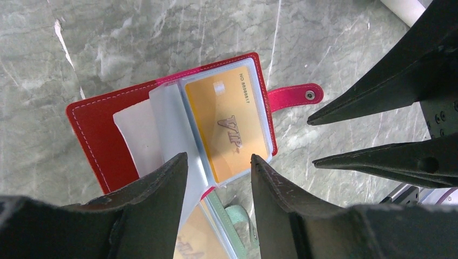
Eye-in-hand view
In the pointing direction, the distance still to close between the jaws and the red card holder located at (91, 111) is 0.4 inches.
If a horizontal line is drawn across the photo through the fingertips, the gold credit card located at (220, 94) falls above it.
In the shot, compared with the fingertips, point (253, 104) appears higher.
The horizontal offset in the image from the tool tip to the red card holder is 2.8 inches left.
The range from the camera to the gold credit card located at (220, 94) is 7.2 inches.
